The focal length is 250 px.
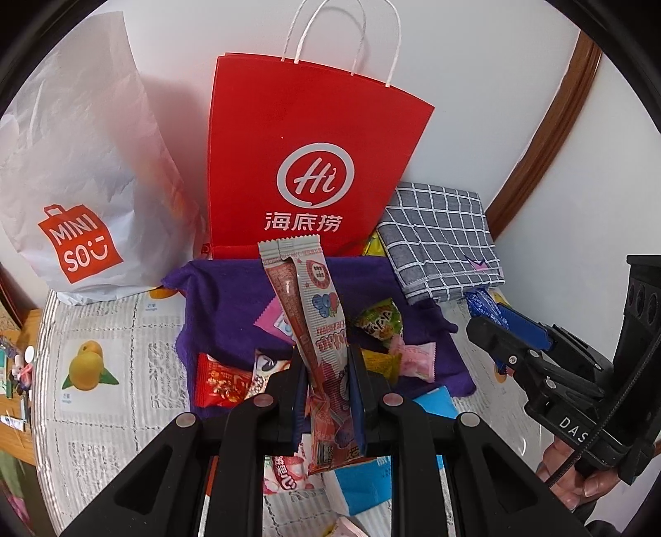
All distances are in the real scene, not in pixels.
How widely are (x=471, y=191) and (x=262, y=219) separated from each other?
0.516m

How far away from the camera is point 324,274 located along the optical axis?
0.105 metres

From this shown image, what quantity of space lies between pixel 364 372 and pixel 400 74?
0.392 m

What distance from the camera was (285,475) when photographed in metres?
0.186

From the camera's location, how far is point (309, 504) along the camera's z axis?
7.25 inches

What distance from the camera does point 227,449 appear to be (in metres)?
0.053

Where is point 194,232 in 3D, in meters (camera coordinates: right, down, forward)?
(-0.170, -0.071, 0.293)

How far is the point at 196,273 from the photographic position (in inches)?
10.71

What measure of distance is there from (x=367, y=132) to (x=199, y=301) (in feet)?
0.854

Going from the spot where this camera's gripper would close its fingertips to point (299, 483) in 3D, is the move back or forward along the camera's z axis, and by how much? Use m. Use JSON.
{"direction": "forward", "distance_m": 0.055}

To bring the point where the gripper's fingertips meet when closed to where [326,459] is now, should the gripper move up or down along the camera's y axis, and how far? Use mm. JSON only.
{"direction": "down", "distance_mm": 44}

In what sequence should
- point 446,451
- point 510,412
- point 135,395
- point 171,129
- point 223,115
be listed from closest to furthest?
point 446,451 → point 223,115 → point 135,395 → point 171,129 → point 510,412

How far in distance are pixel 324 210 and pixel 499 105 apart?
1.454ft

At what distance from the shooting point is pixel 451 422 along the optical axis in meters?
0.068

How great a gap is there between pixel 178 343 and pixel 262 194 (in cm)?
18.4

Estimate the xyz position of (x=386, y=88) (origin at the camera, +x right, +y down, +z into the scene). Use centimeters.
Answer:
(5.8, -19.0, 18.4)

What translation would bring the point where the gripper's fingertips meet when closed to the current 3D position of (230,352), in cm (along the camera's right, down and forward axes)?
(-10.6, 3.8, 13.3)

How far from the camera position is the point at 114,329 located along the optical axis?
22.9 cm

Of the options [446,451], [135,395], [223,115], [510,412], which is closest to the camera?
[446,451]

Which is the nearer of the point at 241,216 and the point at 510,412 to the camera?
the point at 241,216

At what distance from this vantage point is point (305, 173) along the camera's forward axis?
0.245 metres

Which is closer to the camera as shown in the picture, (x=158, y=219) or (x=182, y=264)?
(x=158, y=219)

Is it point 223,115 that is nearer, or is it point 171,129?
point 223,115

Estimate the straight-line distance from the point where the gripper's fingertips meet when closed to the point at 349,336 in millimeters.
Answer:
191

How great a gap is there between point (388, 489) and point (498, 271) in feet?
1.661

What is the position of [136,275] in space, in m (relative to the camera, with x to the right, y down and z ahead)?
(-0.218, -0.013, 0.233)

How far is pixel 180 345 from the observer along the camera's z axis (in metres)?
0.232
